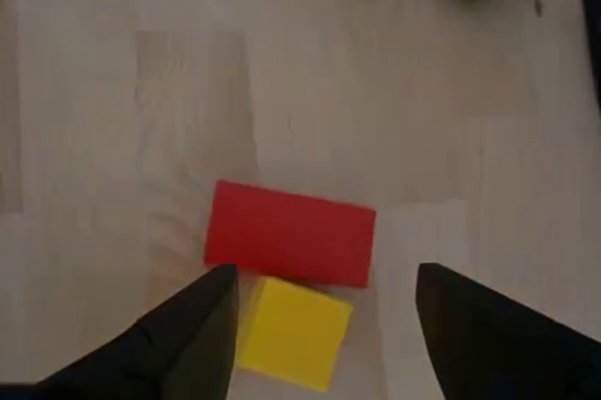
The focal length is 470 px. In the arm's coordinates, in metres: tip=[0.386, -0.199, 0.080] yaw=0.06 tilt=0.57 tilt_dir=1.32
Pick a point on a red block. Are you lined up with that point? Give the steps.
Red block: at (291, 234)
Spot straight below the gripper: (291, 289)
Gap right in the image ~ 0.003 m
Gap up in the image ~ 0.021 m
Image right, in the arm's axes = (cos(yaw), sin(yaw)) = (cos(0.06), sin(0.06)) = (0.998, 0.060)
Image up, in the arm's axes = (-sin(yaw), cos(yaw)) = (-0.060, 0.998)
Move = gap right * image right + gap up * image up = 0.003 * (0.998, 0.060) + 0.021 * (-0.060, 0.998) = (0.002, 0.021) m
Goal = tip + move = (0.386, -0.199) + (0.002, 0.021) = (0.388, -0.178) m
Distance to move = sqrt(0.002**2 + 0.021**2) = 0.021 m
Lined up (within 0.02 m)? 0.021 >= 0.02, so no
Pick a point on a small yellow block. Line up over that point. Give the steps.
Small yellow block: at (293, 332)
Spot straight below the gripper: (291, 289)
Gap right in the image ~ 0.001 m
Gap up in the image ~ -0.013 m
Image right, in the arm's axes = (cos(yaw), sin(yaw)) = (cos(0.06), sin(0.06)) = (0.998, 0.060)
Image up, in the arm's axes = (-sin(yaw), cos(yaw)) = (-0.060, 0.998)
Move = gap right * image right + gap up * image up = 0.001 * (0.998, 0.060) + (-0.013) * (-0.060, 0.998) = (0.002, -0.013) m
Goal = tip + move = (0.386, -0.199) + (0.002, -0.013) = (0.388, -0.212) m
Distance to move = sqrt(0.002**2 + (-0.013)**2) = 0.013 m
Lined up before moving (within 0.02 m)? 0.013 < 0.02, so yes
